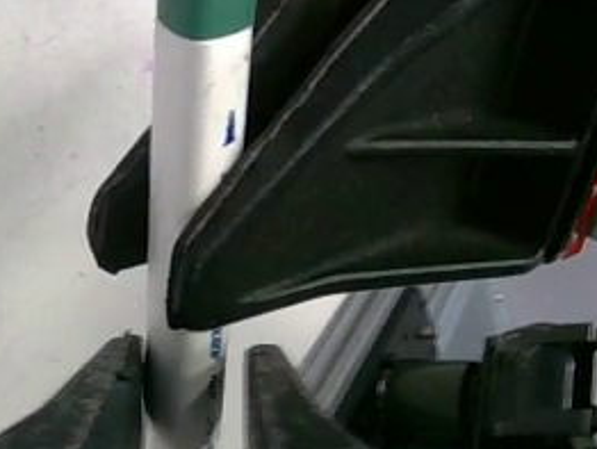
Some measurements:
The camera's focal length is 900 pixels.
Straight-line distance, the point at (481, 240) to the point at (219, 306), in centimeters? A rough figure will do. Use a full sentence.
In the real scene, the point at (481, 240) and the point at (219, 306) are separated by 6 centimeters, point to point.
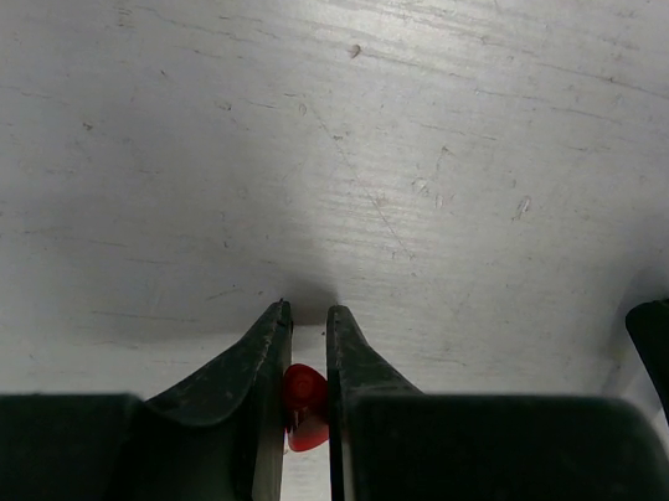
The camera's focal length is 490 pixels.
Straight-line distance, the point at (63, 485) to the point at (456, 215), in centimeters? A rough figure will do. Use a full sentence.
In the real scene, the point at (63, 485) and the point at (456, 215) are separated by 13 centimeters, point to point.
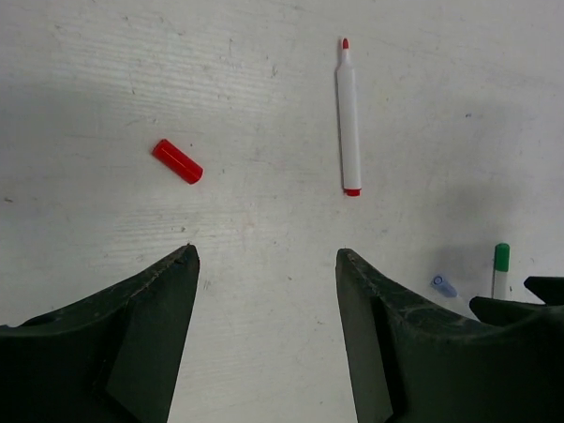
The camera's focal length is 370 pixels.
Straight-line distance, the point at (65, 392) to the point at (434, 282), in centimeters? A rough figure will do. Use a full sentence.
In the real scene, the point at (65, 392) and the point at (434, 282) are separated by 36 centimeters, point to point.
